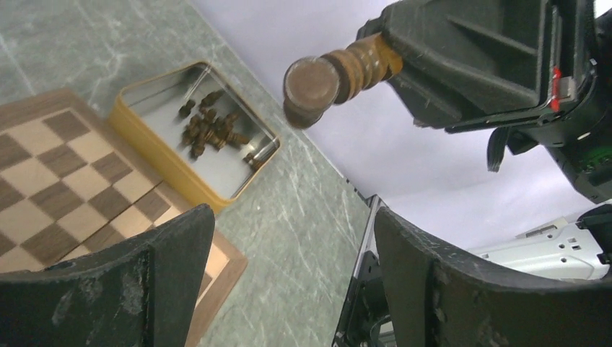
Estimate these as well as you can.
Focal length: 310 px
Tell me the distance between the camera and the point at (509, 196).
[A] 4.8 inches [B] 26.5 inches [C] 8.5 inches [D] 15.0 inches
[B]
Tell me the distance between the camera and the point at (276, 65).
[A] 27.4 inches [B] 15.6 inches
[A]
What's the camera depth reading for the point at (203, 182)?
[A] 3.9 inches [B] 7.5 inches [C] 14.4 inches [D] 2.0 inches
[C]
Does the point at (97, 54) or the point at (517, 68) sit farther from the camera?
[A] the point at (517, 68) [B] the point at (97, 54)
[B]
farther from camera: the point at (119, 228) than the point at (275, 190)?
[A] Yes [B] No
[B]
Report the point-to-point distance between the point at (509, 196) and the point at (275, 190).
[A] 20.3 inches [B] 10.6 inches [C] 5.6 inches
[A]
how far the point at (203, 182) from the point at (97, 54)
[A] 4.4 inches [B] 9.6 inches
[B]
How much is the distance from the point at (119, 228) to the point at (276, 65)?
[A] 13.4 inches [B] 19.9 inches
[B]
